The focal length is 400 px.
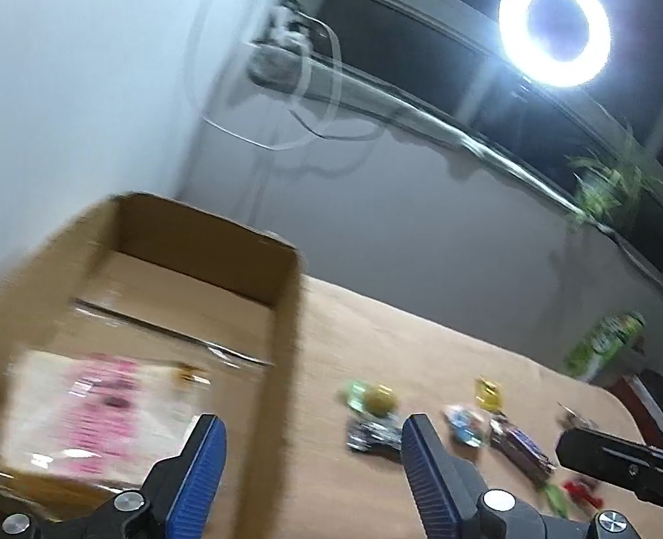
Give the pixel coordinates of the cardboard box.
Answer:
(286, 356)

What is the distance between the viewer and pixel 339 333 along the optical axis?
36.0cm

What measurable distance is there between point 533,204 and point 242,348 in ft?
2.427

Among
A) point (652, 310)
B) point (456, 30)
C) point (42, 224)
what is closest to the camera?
point (42, 224)

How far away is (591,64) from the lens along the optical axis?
0.672m

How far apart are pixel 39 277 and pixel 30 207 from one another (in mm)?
84

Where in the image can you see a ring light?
(555, 29)

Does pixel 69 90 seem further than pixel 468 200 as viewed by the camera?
No

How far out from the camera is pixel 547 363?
101.5 centimetres

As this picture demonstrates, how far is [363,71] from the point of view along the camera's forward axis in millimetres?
1356

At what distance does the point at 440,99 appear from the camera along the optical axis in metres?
1.399

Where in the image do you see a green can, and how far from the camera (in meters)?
(607, 340), 0.894 meters

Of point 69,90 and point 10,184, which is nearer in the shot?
point 10,184

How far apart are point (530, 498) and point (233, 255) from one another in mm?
335

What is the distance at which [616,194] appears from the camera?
0.732 meters

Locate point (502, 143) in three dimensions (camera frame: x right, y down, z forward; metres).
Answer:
(0.368, -0.280, 0.789)

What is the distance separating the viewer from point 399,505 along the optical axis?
22.9cm

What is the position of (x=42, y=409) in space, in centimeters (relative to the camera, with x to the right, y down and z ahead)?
(-13.4, 6.1, 14.3)

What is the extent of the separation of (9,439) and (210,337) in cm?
16.9

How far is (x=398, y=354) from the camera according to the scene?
372mm
